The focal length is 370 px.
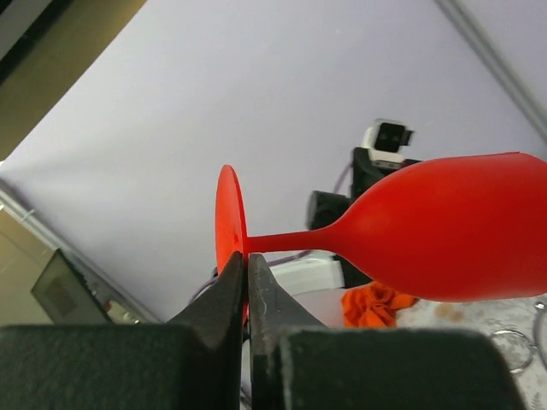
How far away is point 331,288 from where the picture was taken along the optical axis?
0.580 m

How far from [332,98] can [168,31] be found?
40.0 centimetres

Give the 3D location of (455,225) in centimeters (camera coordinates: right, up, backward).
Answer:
(8.2, -1.0, -17.2)

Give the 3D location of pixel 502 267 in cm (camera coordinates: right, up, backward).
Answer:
(10.3, -2.9, -17.2)

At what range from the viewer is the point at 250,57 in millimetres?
841

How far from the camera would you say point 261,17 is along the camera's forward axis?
0.827 metres

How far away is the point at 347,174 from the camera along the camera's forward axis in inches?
35.94

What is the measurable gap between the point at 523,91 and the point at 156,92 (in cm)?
85.1

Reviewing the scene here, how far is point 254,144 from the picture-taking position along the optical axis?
0.879m

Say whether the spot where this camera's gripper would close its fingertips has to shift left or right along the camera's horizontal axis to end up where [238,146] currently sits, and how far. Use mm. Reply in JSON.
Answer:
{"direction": "left", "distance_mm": 76}

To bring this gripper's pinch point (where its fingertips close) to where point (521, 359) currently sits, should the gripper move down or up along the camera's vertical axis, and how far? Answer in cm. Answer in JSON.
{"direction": "down", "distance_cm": 23.3}

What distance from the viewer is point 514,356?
2.078 feet

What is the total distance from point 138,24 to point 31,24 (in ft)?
5.950

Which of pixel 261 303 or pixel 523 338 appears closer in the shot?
pixel 261 303

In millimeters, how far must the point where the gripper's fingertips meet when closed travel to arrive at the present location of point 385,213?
72

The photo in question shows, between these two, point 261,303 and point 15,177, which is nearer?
point 261,303

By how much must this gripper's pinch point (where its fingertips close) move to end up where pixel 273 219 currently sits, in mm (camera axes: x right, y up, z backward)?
(7, -17, -768)

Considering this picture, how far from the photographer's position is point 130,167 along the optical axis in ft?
2.820

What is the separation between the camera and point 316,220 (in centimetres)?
55.6

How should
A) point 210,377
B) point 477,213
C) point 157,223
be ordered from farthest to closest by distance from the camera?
1. point 157,223
2. point 477,213
3. point 210,377

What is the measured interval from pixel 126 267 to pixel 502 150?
3.202ft

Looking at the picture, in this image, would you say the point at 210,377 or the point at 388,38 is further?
the point at 388,38

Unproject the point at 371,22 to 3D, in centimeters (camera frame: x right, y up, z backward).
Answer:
(21.9, 41.3, -85.2)

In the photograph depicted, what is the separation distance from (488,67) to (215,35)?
638 millimetres

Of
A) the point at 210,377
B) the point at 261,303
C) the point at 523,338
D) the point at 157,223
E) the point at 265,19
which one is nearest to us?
the point at 210,377

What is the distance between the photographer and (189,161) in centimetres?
87.0

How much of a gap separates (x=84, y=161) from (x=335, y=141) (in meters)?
0.599
